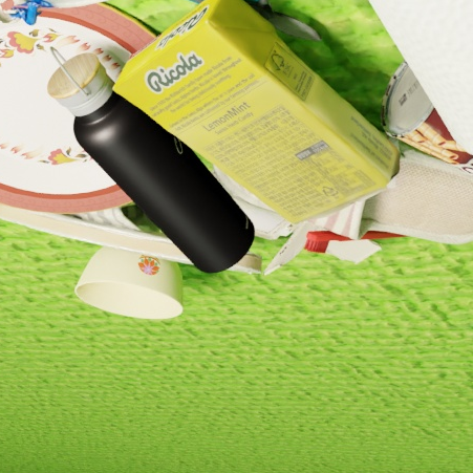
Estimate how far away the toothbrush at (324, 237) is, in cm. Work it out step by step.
Edges: (306, 236), (404, 236)
Real size across the line of sight ≈ 8.9 cm
Size in the image = 404 − 306 = 98 px
Focal length ≈ 960 px
Depth = focal length × real size ÷ size in the image = 960 × 8.9 ÷ 98 = 87.2 cm
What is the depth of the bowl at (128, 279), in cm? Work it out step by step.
Edges: (75, 286), (183, 311)
Real size across the line of sight ≈ 12.3 cm
Size in the image = √((183 − 75)² + (311 − 286)²) = 111 px
Depth = focal length × real size ÷ size in the image = 960 × 12.3 ÷ 111 = 106.4 cm
